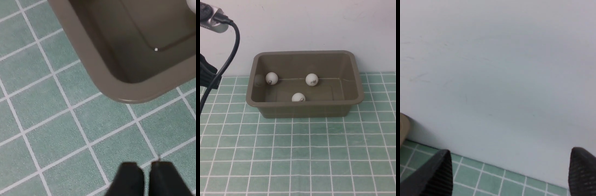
the box at [94, 63] depth - 32.4 centimeters
the surface at [123, 169] depth estimate - 10.9 centimeters
the surface at [73, 98] depth value - 41.3 centimeters
straight-line distance the surface at [126, 123] to the box at [94, 63] - 9.2 centimeters
the surface at [122, 21] / the surface at [123, 169] distance - 33.7 centimeters
depth of the surface at [51, 177] - 39.0 centimeters
